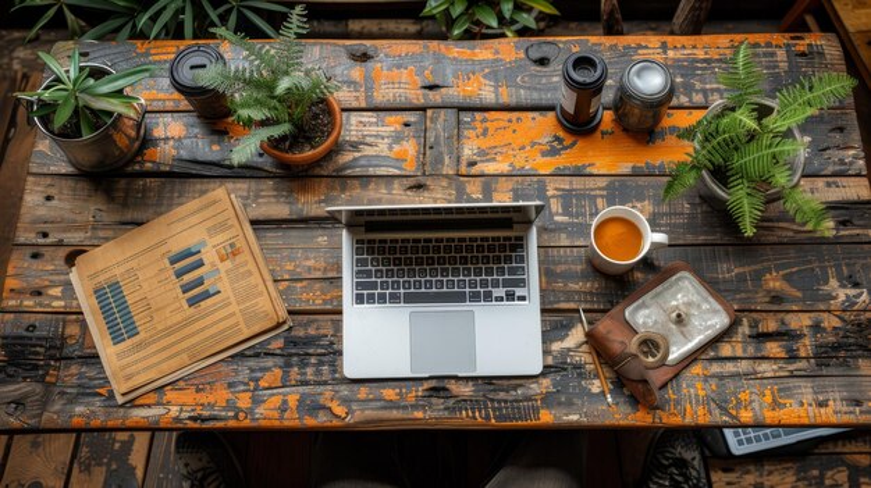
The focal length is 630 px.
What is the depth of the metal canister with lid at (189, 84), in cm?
138.4
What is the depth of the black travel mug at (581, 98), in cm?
130.7
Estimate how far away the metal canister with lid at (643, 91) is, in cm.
133.1
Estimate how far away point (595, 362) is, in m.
1.29
